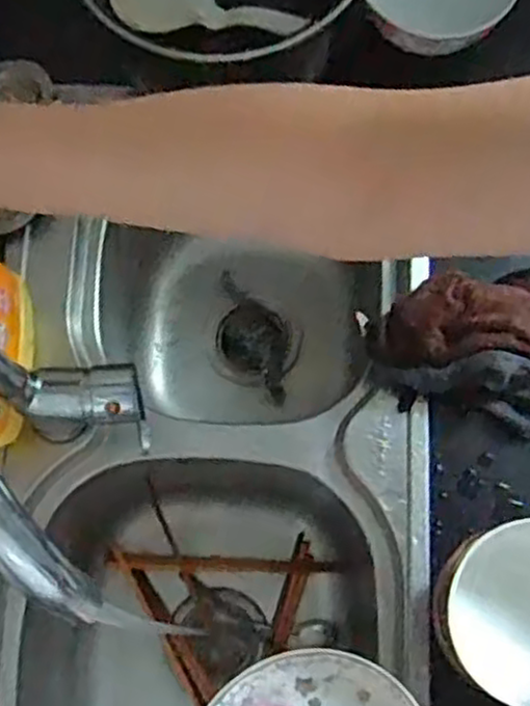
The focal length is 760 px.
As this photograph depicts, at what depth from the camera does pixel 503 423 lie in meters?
0.65

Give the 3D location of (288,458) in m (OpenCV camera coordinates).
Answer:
(0.020, 0.091, 0.650)

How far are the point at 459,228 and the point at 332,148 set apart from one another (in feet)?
0.21

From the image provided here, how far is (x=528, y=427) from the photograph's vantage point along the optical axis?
0.63 m

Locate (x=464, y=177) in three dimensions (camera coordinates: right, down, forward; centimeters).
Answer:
(8.0, -6.9, 31.6)

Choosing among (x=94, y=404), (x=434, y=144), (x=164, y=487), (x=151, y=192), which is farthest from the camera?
(x=164, y=487)

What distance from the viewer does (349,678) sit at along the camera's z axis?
494 millimetres

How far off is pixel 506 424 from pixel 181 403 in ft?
1.15

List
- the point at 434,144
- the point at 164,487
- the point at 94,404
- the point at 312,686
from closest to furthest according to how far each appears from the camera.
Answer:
the point at 434,144 < the point at 312,686 < the point at 94,404 < the point at 164,487

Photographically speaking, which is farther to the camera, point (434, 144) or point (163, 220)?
point (163, 220)

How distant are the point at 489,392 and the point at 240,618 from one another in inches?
14.36

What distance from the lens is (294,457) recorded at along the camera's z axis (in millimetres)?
650

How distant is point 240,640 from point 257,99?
1.899 ft

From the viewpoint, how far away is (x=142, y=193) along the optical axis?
39.1 cm

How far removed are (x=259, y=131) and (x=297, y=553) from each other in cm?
54.4

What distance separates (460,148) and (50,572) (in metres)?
0.24

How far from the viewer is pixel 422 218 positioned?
336 mm

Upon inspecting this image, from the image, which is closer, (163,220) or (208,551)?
(163,220)

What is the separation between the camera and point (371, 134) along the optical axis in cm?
32.8

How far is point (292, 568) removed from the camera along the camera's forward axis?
80.7cm

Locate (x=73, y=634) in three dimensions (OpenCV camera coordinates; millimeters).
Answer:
(-204, 299, 784)

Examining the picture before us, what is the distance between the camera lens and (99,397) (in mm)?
578

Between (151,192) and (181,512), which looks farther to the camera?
(181,512)
